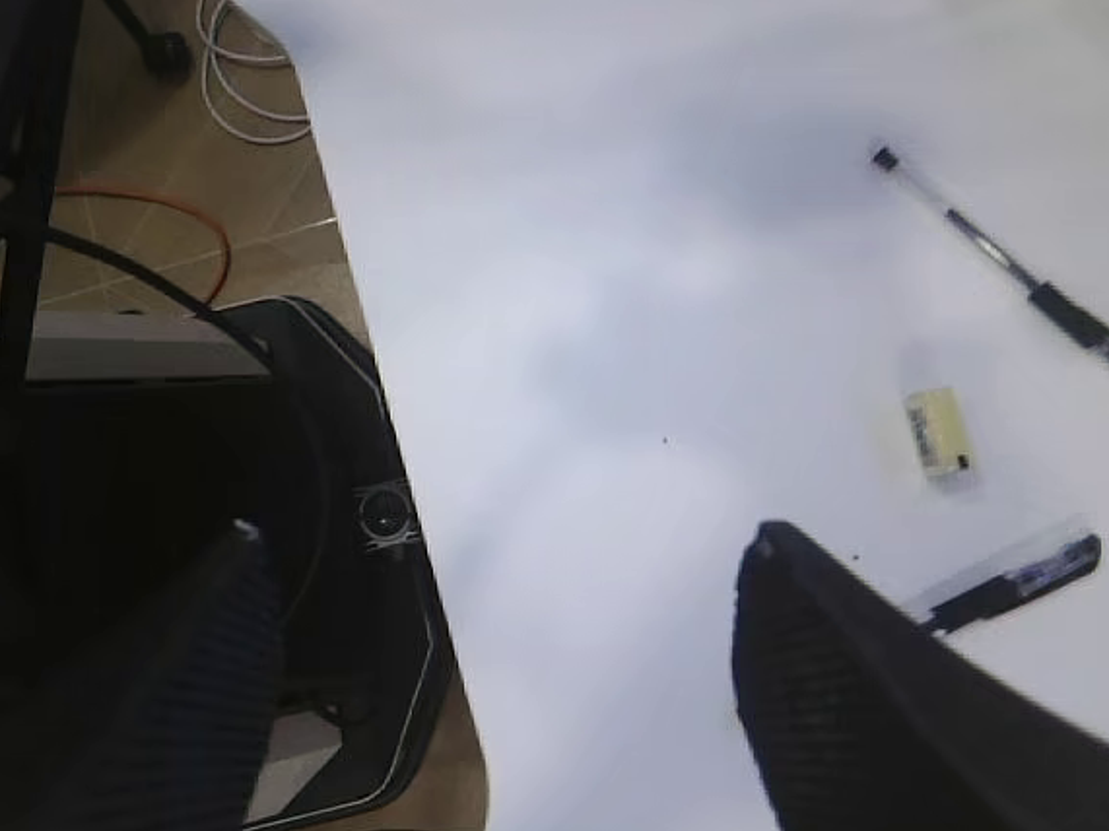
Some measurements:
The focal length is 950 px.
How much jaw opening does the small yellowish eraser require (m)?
0.018 meters
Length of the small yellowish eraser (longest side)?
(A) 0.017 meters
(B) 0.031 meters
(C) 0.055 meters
B
